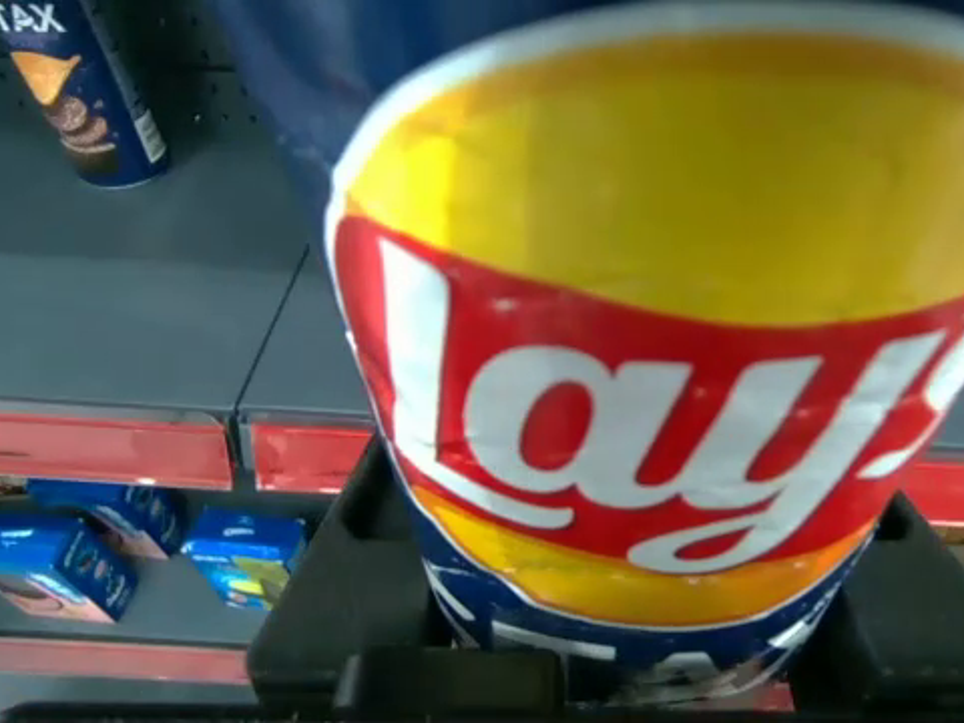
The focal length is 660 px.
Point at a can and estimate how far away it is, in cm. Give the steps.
Position in the image: (67, 59)
Opposite edges: (40, 105), (122, 58)
Span in the image = sqrt((122 - 40)^2 + (105 - 58)^2) = 95 px
Actual span: about 6.7 cm
Distance from the camera = focal length * actual span / span in the image = 660 * 6.7 / 95 = 46.5 cm
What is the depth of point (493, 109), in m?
0.04
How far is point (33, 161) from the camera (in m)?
0.52
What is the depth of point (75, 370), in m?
0.39
